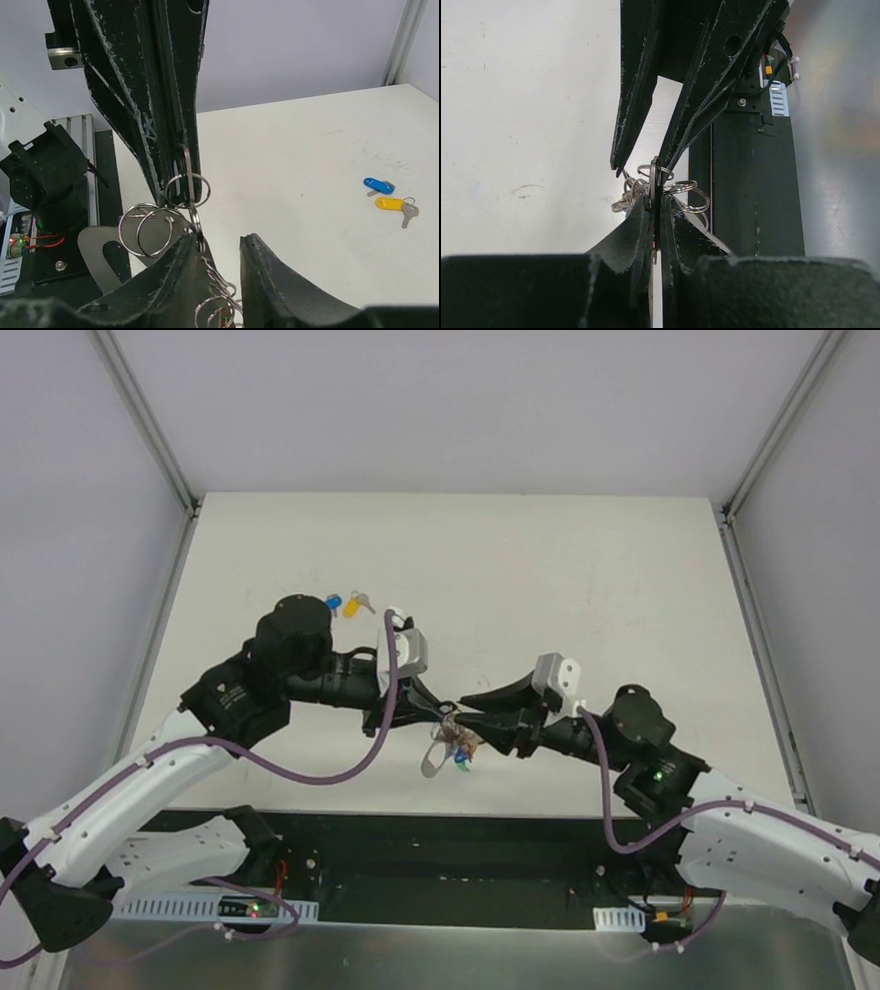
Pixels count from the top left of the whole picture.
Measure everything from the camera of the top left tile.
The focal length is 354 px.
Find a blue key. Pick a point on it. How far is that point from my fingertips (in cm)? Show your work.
Where the fingertips would meet: at (218, 241), depth ≈ 14.9 cm
Blue key: at (378, 185), depth ≈ 56.6 cm
Forward = object depth - fingertip depth = 56.6 - 14.9 = 41.7 cm
Right of the fingertips ≈ 25.3 cm
Down from the fingertips ≈ -3.9 cm
Distance = √(forward² + right² + down²) = √(41.7² + 25.3² + (-3.9)²) = 48.9 cm
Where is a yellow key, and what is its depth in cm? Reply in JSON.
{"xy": [396, 204], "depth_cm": 53.6}
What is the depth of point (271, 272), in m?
0.10
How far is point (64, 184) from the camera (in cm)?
43.1
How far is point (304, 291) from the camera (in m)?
0.09
